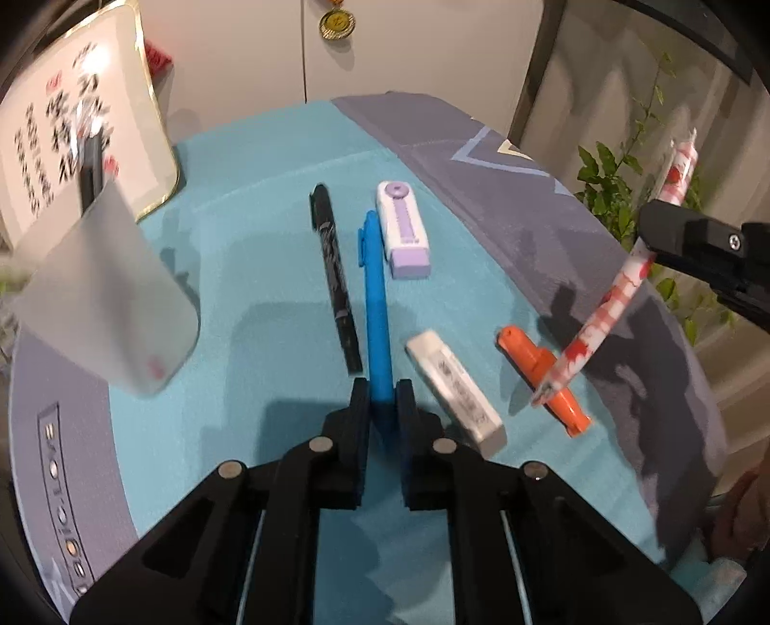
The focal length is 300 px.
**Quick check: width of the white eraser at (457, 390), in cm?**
The white eraser at (457, 390) has a width of 1.8 cm.

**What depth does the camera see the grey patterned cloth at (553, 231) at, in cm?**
In this image, the depth of the grey patterned cloth at (553, 231) is roughly 19.9 cm.

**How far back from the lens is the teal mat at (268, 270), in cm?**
The estimated depth of the teal mat at (268, 270) from the camera is 16.0 cm.

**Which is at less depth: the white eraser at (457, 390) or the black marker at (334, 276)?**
Comparing the white eraser at (457, 390) with the black marker at (334, 276), the nearer to the camera is the white eraser.

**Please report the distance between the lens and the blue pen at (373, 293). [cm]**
Seen from the camera, the blue pen at (373, 293) lies at a depth of 14.4 cm.

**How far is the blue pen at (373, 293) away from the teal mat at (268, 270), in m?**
The estimated distance from the teal mat at (268, 270) to the blue pen at (373, 293) is 0.066 m.

